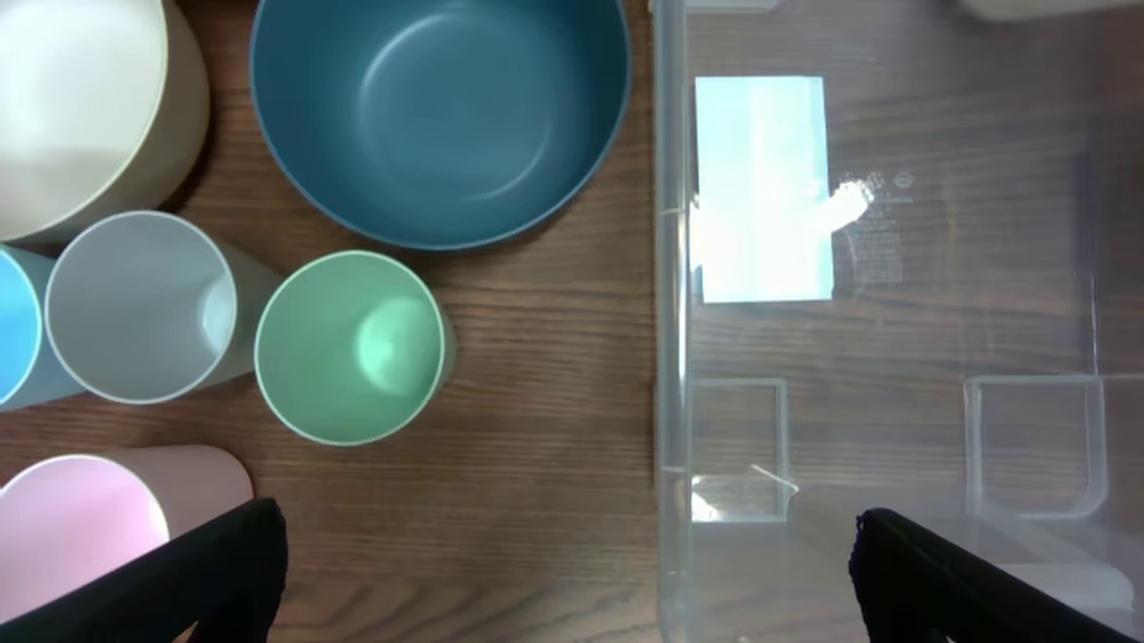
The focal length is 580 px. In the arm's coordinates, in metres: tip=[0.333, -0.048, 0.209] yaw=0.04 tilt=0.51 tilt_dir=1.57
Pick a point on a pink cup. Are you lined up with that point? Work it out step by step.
Pink cup: pixel (93, 508)
Going straight down, the gripper lands at: (564, 408)
Offset right in the image ≈ -0.220 m
Offset up in the image ≈ -0.044 m
Image right, in the arm's axes = (cos(yaw), sin(yaw)) = (cos(0.04), sin(0.04)) = (0.999, 0.040)
Image up, in the arm's axes = (-sin(yaw), cos(yaw)) = (-0.040, 0.999)
Move = offset right × image right + offset up × image up = -0.220 × (0.999, 0.040) + (-0.044) × (-0.040, 0.999) = (-0.218, -0.053) m
New position = tip + move = (0.333, -0.048) + (-0.218, -0.053) = (0.115, -0.101) m
Length of the move = √((-0.218)² + (-0.053)²) = 0.224 m
Lined up (within 0.02 m)? 0.224 ≥ 0.02, so no
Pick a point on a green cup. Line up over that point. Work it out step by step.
Green cup: pixel (354, 347)
Going straight down, the gripper lands at: (564, 408)
Offset right in the image ≈ -0.111 m
Offset up in the image ≈ 0.032 m
Image right, in the arm's axes = (cos(yaw), sin(yaw)) = (cos(0.04), sin(0.04)) = (0.999, 0.040)
Image up, in the arm's axes = (-sin(yaw), cos(yaw)) = (-0.040, 0.999)
Move = offset right × image right + offset up × image up = -0.111 × (0.999, 0.040) + 0.032 × (-0.040, 0.999) = (-0.112, 0.028) m
New position = tip + move = (0.333, -0.048) + (-0.112, 0.028) = (0.221, -0.020) m
Length of the move = √((-0.112)² + 0.028²) = 0.115 m
Lined up before moving (within 0.02 m)? 0.115 ≥ 0.02, so no
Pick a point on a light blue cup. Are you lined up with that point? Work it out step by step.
Light blue cup: pixel (38, 383)
Going straight down, the gripper lands at: (564, 408)
Offset right in the image ≈ -0.216 m
Offset up in the image ≈ 0.016 m
Image right, in the arm's axes = (cos(yaw), sin(yaw)) = (cos(0.04), sin(0.04)) = (0.999, 0.040)
Image up, in the arm's axes = (-sin(yaw), cos(yaw)) = (-0.040, 0.999)
Move = offset right × image right + offset up × image up = -0.216 × (0.999, 0.040) + 0.016 × (-0.040, 0.999) = (-0.216, 0.007) m
New position = tip + move = (0.333, -0.048) + (-0.216, 0.007) = (0.117, -0.041) m
Length of the move = √((-0.216)² + 0.007²) = 0.216 m
Lined up (within 0.02 m)? 0.216 ≥ 0.02, so no
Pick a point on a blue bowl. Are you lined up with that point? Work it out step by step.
Blue bowl: pixel (438, 104)
Going straight down, the gripper lands at: (564, 408)
Offset right in the image ≈ -0.070 m
Offset up in the image ≈ 0.165 m
Image right, in the arm's axes = (cos(yaw), sin(yaw)) = (cos(0.04), sin(0.04)) = (0.999, 0.040)
Image up, in the arm's axes = (-sin(yaw), cos(yaw)) = (-0.040, 0.999)
Move = offset right × image right + offset up × image up = -0.070 × (0.999, 0.040) + 0.165 × (-0.040, 0.999) = (-0.077, 0.162) m
New position = tip + move = (0.333, -0.048) + (-0.077, 0.162) = (0.256, 0.114) m
Length of the move = √((-0.077)² + 0.162²) = 0.179 m
Lined up (within 0.02 m)? 0.179 ≥ 0.02, so no
